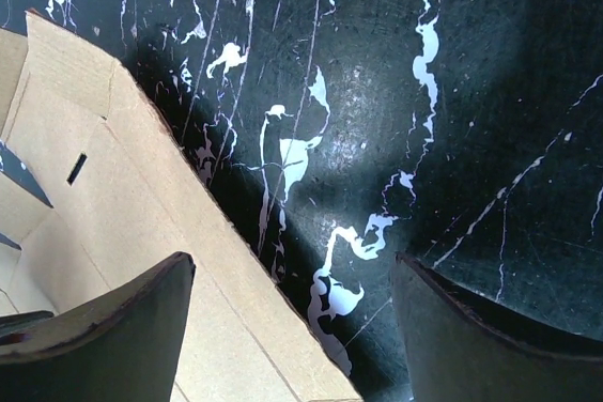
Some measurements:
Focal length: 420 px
Question: my fingertips and the cardboard near [56, 92]: how far apart, in centimeters?
Answer: 15.1

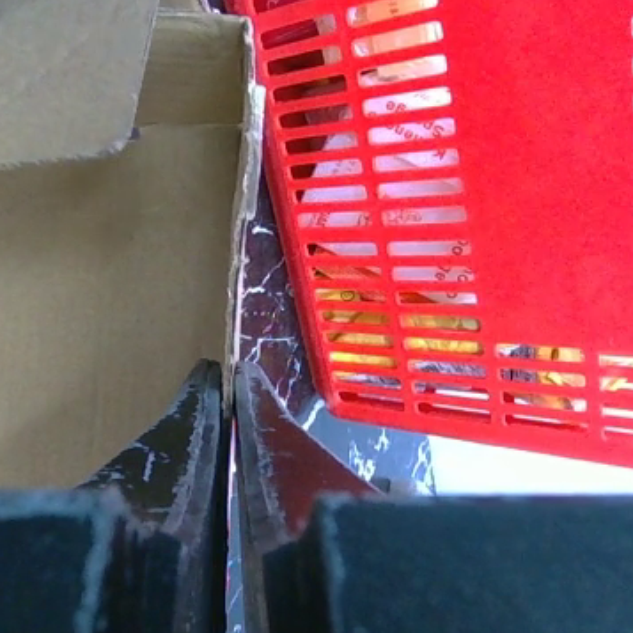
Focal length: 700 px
Question: my fingertips and the red basket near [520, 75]: how far apart, in centimeters?
Answer: 23.1

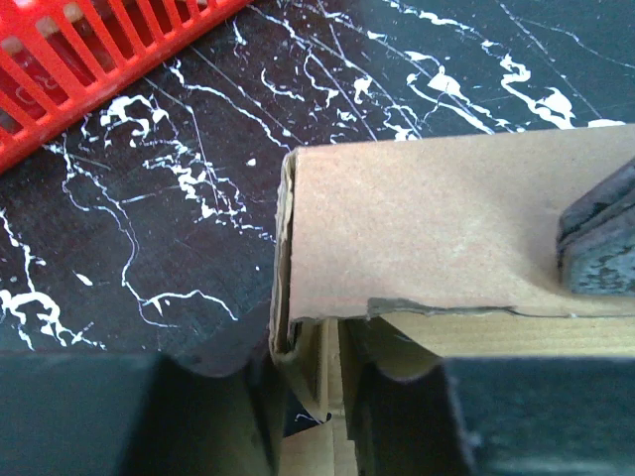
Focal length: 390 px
Question: my fingertips and the cardboard near [427, 235]: how far apart, in centimeters?
Answer: 7.8

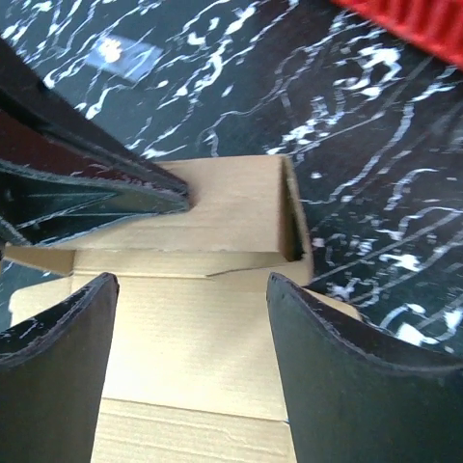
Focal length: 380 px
Question: my fingertips and the red basket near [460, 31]: how far apart, in centimeters?
Answer: 22.0

